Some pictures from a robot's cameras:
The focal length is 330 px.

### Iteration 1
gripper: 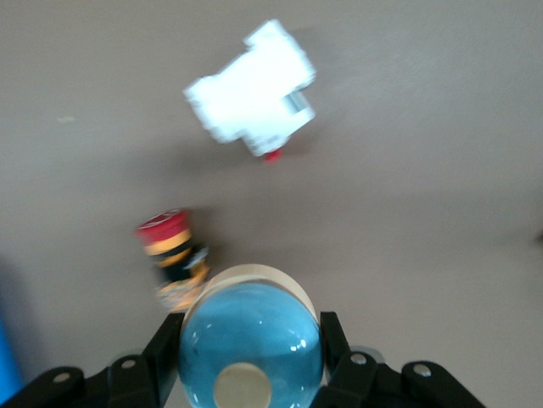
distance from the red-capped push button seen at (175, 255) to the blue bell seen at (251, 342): 16.1 centimeters
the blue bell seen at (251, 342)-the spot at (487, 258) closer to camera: the blue bell seen at (251, 342)
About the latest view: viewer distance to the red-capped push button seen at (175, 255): 26.4 centimeters
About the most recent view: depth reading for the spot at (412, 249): 27.1 centimeters

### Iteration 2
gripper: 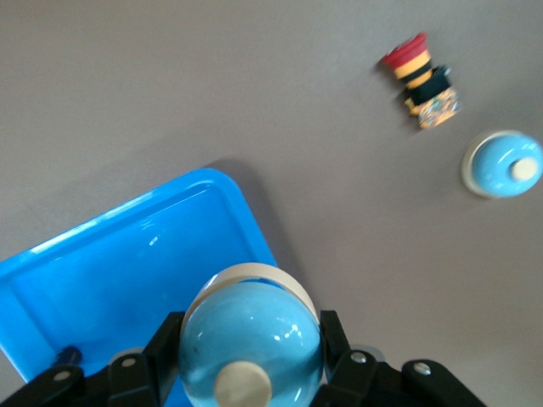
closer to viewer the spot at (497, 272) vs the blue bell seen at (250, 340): the blue bell seen at (250, 340)
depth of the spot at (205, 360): 11.8 centimeters
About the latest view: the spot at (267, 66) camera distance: 31.4 centimeters
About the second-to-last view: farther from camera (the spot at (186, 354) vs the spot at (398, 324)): the spot at (398, 324)
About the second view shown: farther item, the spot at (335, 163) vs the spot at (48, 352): the spot at (48, 352)
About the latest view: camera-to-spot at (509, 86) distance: 30.9 centimeters
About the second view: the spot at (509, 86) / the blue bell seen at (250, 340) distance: 34.3 centimeters
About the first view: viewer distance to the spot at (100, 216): 29.2 centimeters
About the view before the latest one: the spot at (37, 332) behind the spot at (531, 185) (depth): 8.3 centimeters
